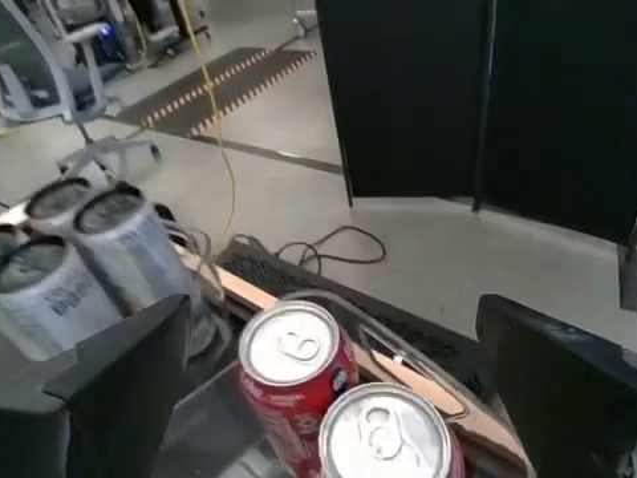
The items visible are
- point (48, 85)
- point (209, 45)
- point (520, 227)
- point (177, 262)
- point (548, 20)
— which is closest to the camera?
point (177, 262)

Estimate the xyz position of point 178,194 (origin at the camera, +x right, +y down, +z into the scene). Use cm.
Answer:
(-77.6, -24.5, 233.7)

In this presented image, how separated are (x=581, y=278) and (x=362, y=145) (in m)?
0.907

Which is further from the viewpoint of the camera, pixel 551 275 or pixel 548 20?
pixel 551 275

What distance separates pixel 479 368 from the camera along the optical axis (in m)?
0.636

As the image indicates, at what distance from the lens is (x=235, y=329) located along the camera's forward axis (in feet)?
1.351

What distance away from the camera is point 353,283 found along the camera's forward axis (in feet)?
5.201

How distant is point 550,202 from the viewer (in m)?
1.571

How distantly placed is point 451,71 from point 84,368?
1.622 metres

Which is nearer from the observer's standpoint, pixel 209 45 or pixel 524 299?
pixel 524 299

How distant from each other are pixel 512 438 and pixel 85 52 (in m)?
2.557

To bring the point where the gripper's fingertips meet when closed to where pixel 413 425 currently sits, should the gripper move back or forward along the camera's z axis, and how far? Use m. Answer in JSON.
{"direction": "forward", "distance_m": 0.082}

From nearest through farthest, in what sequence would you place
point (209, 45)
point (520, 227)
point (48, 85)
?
1. point (520, 227)
2. point (48, 85)
3. point (209, 45)

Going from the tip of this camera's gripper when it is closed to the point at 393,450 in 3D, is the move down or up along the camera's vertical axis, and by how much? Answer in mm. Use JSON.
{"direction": "down", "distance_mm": 70}

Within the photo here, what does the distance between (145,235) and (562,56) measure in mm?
1389

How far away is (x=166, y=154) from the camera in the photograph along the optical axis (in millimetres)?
2746

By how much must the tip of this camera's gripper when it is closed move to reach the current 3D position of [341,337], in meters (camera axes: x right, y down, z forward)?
(0.008, 0.033, 0.121)

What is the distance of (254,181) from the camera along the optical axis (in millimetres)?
2295

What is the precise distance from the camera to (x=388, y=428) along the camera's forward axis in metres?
0.191

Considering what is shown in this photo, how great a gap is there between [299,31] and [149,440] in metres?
4.645

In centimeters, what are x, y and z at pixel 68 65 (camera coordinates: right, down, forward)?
(-134.0, -92.8, 221.6)

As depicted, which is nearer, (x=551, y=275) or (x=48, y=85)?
(x=551, y=275)

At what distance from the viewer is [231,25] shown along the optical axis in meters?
4.862

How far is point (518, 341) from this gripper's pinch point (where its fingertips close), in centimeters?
4.2

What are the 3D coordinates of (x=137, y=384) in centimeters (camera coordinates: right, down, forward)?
(-3.3, 2.6, 7.5)

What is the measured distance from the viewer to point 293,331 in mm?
236

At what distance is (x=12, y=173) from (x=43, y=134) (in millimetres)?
634
